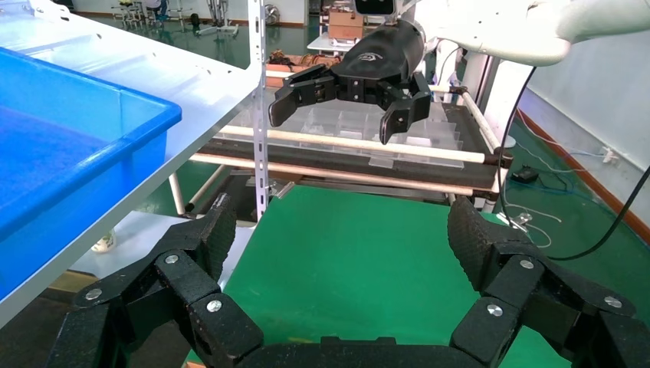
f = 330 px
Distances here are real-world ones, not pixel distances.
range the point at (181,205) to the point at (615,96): 314.8 centimetres.
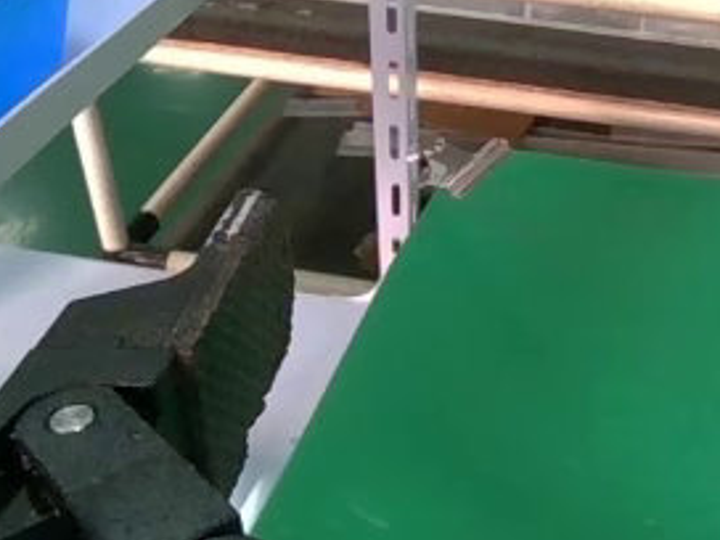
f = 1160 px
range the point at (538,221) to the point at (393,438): 20.7 centimetres.
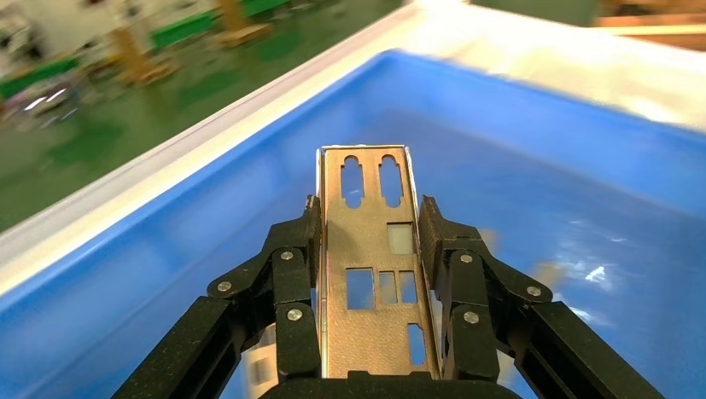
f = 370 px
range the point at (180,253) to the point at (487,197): 27.1 centimetres.
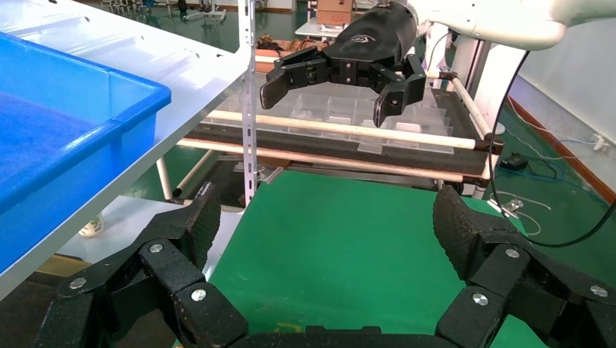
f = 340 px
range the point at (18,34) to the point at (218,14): 586.2 centimetres.
